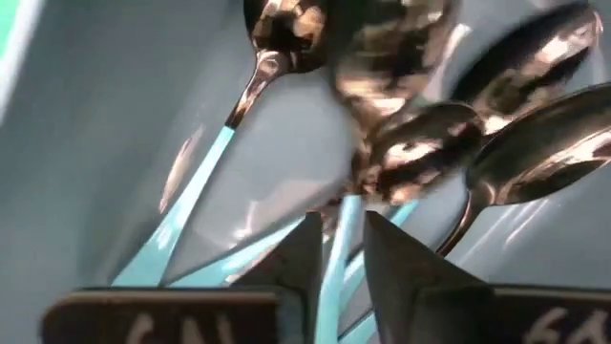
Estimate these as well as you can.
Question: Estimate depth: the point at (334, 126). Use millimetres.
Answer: Close to 125 mm.

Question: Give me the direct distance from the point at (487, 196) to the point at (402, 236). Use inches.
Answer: 2.9 in

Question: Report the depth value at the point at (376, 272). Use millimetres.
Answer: Looks like 91 mm.

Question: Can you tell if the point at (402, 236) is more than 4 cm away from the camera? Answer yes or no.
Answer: yes

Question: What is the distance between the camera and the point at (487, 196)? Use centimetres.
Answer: 13.5 cm, roughly.

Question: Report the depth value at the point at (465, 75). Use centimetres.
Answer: Close to 11.3 cm.

